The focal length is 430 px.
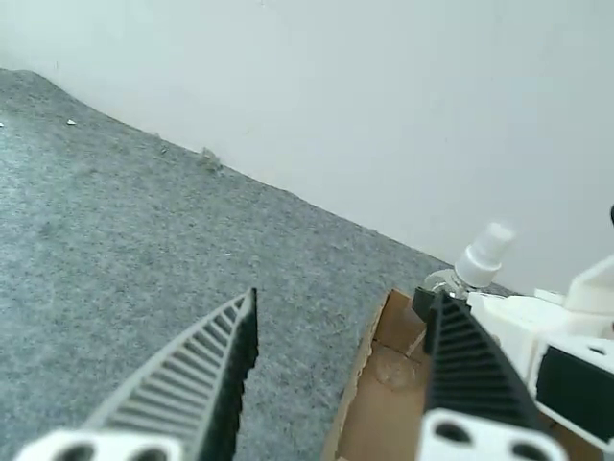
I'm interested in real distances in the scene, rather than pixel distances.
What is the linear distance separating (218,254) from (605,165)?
37.5cm

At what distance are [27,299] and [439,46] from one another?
390mm

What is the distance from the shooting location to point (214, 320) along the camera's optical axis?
0.111 m

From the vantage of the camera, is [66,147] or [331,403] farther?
[66,147]

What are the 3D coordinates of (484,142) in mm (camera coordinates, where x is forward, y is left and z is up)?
(431, -177, 90)

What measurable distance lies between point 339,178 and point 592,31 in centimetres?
26.3

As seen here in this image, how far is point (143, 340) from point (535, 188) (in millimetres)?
391

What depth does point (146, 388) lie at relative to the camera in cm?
8.8

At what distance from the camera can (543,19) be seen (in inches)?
14.57

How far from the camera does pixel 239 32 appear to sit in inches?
17.15

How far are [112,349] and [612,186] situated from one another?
462mm

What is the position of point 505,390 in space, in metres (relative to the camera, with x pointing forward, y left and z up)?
(0.085, -0.039, -0.031)

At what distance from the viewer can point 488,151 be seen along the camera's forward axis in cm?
43.4

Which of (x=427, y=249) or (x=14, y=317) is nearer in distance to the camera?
(x=14, y=317)

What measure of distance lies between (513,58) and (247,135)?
0.904ft

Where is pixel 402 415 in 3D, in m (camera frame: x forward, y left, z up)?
(0.306, -0.068, -0.128)

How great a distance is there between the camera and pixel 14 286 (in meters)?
0.289

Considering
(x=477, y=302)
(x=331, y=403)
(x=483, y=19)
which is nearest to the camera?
(x=477, y=302)

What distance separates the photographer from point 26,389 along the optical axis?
0.239 m

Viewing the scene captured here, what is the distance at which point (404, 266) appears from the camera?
46.6cm

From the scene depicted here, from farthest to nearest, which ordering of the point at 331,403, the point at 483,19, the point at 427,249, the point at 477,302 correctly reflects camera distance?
the point at 427,249 > the point at 483,19 > the point at 331,403 > the point at 477,302

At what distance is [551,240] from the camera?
1.522 ft

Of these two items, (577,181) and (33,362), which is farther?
(577,181)
